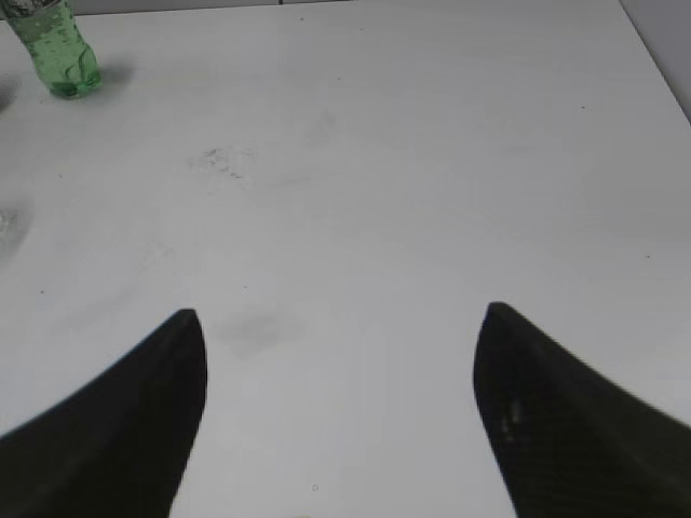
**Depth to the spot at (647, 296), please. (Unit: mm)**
Its depth is about 374 mm.

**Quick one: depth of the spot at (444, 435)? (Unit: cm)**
I'd say 32.5 cm.

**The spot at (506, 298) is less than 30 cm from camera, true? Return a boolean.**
False

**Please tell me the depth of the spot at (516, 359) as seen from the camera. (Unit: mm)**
Looks like 100 mm.

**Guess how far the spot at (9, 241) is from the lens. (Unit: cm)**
44.5 cm, roughly.

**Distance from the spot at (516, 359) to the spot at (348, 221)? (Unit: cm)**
Straight line: 33.6 cm.

